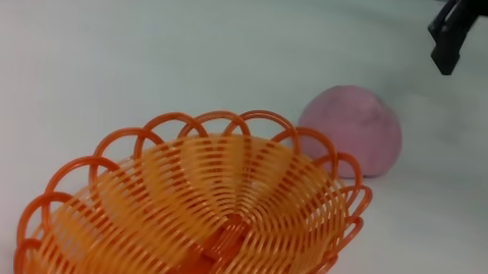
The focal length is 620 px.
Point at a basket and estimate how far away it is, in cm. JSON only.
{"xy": [194, 230], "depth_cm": 29.5}
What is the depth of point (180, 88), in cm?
44.1
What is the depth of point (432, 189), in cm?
37.4
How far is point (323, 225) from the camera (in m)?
0.29
